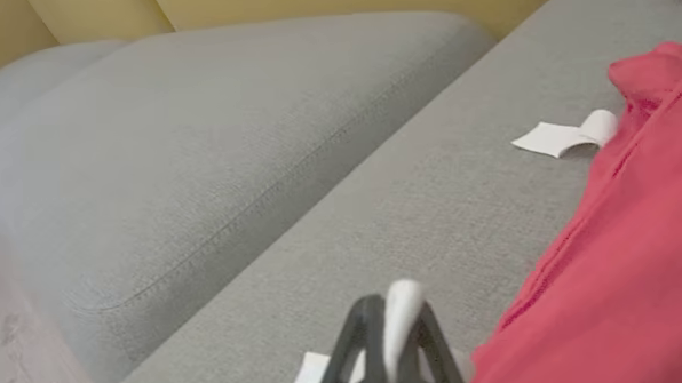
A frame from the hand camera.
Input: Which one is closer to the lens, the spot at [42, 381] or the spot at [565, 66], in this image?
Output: The spot at [565, 66]
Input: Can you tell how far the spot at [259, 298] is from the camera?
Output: 308 millimeters
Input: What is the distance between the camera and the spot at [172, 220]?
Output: 513 millimeters
